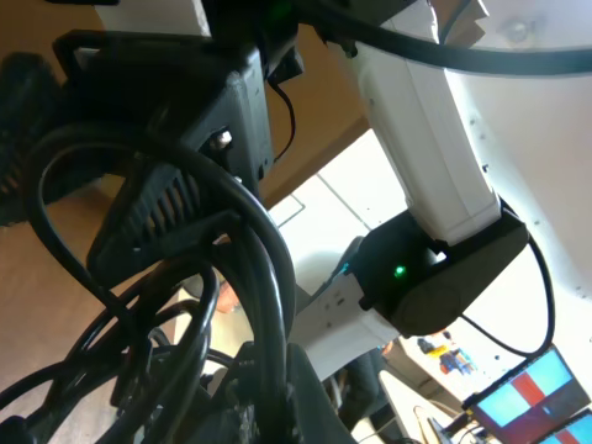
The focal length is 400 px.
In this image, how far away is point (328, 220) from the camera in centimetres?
281.9

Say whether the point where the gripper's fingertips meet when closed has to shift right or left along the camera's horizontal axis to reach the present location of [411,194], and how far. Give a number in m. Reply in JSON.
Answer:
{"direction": "right", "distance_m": 0.093}

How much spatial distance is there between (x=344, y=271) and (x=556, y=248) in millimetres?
3362

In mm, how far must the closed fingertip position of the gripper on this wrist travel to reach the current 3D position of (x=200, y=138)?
82

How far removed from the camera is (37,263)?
563 mm

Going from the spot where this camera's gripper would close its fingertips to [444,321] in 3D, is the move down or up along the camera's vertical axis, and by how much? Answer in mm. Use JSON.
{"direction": "down", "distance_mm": 51}

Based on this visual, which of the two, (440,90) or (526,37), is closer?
(440,90)

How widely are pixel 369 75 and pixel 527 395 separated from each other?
1.495 meters

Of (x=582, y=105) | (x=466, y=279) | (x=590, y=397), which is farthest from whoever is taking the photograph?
(x=582, y=105)

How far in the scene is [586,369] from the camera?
3.724 meters

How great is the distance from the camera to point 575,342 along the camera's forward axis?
357.9 centimetres

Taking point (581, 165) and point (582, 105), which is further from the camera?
point (581, 165)

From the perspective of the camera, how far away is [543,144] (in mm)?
2677

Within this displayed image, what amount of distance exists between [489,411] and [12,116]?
1.581 m

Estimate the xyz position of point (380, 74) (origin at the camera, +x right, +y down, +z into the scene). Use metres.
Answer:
(0.053, -0.092, 0.253)

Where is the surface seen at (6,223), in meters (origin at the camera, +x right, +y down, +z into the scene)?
(-0.119, 0.001, 0.158)

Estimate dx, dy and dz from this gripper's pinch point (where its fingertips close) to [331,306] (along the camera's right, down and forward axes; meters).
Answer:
(0.037, 0.043, 0.273)

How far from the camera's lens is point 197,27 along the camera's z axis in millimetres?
183

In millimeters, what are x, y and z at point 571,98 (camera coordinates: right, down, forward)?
(1711, -771, 2540)

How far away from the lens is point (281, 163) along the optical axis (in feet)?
2.846

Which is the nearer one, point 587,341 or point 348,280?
point 348,280

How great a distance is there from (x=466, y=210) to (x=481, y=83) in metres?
2.493

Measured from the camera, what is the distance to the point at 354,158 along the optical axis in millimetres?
2636

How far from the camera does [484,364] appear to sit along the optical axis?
3.344 metres

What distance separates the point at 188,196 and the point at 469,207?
0.242 m

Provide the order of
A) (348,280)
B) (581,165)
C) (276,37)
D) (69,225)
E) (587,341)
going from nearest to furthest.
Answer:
(276,37) < (348,280) < (69,225) < (581,165) < (587,341)

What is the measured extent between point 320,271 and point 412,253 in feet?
8.811
